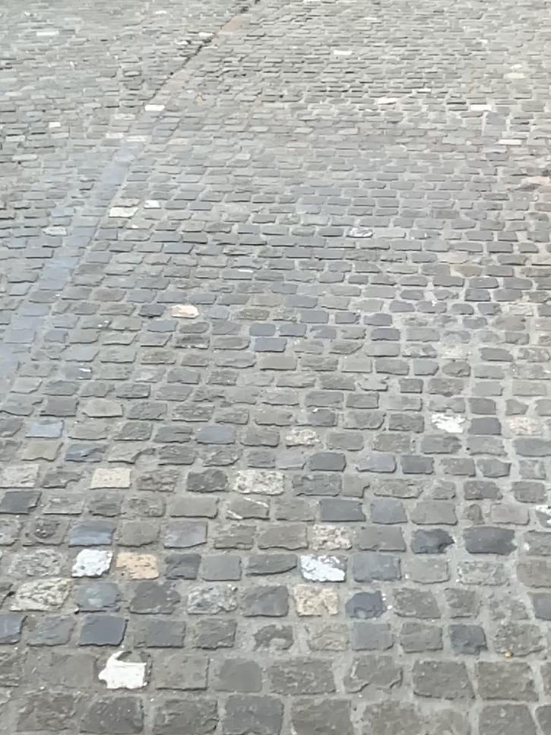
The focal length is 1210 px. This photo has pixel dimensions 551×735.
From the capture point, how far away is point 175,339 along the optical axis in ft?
11.3

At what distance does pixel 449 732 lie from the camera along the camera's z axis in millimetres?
1991

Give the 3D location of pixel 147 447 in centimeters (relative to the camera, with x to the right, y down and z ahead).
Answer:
(-30, 19, 286)

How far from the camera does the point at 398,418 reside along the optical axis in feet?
9.82

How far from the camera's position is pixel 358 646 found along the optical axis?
220cm

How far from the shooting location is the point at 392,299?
3688 millimetres

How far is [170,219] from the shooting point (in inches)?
171

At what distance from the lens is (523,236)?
4.12m

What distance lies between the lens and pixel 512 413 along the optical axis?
301 cm

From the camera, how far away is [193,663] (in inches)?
85.0

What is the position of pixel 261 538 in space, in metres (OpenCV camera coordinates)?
(-0.03, 0.36, 2.52)
